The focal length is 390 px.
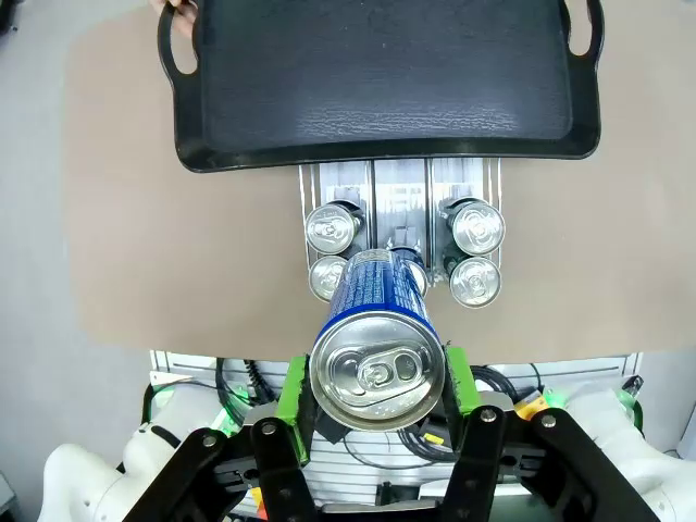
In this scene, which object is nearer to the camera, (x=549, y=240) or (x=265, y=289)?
(x=549, y=240)

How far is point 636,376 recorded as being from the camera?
2.050ft

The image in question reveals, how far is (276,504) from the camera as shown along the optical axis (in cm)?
7.8

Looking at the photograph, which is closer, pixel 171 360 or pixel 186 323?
pixel 186 323

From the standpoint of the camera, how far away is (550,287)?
49.9 cm

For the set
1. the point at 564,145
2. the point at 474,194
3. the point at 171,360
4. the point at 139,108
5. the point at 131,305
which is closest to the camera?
the point at 564,145

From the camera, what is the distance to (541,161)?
46.9 cm

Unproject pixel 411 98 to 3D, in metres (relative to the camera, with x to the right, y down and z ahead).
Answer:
(0.057, -0.146, 0.321)

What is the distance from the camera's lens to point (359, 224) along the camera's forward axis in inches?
17.63

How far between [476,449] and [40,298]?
7.759 feet

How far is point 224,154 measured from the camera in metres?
0.354

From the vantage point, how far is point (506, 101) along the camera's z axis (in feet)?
1.017

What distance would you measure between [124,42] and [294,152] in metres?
0.458

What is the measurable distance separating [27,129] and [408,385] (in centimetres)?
234.6

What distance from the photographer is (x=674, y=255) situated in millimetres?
458

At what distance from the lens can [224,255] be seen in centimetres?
55.6

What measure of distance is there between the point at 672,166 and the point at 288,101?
554 millimetres

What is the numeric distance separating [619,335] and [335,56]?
547mm

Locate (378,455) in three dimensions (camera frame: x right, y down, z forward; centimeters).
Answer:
(6.7, 39.1, 74.9)

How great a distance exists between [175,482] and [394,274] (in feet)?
0.433

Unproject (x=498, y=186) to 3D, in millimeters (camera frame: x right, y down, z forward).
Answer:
(199, -103, 484)

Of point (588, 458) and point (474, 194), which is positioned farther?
point (474, 194)

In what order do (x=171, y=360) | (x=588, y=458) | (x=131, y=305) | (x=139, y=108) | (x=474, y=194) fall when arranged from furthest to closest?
(x=171, y=360)
(x=131, y=305)
(x=139, y=108)
(x=474, y=194)
(x=588, y=458)
